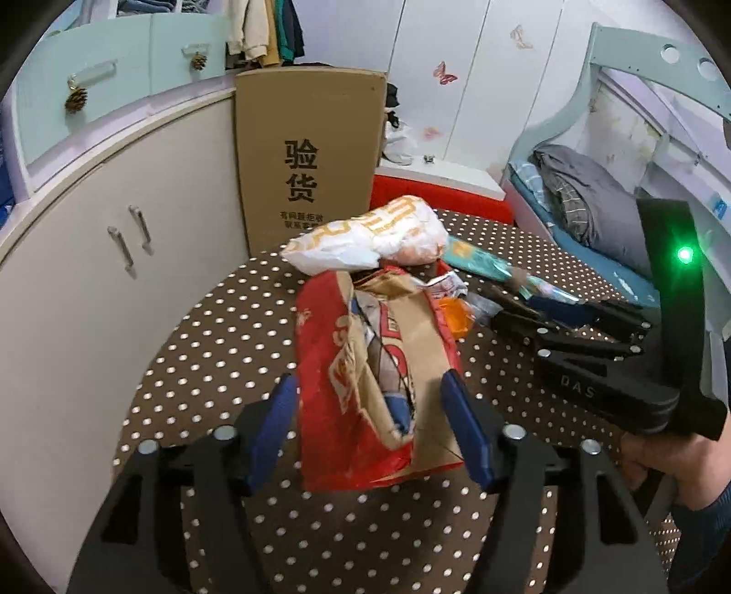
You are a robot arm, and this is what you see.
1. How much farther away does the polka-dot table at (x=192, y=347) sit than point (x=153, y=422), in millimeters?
Around 37 mm
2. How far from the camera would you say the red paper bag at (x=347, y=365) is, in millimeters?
Around 116 mm
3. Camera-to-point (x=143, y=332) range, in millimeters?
Around 471 mm
